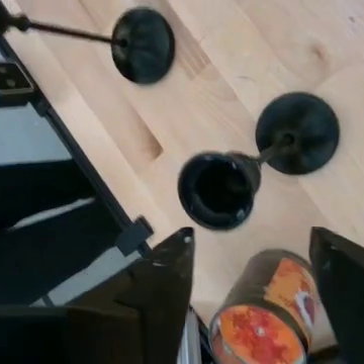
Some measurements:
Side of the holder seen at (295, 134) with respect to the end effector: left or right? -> Right
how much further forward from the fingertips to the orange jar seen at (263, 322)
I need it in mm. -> 93 mm
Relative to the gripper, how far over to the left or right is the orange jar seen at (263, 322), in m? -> 0.021 m to the right
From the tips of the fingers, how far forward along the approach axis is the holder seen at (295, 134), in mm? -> 167 mm
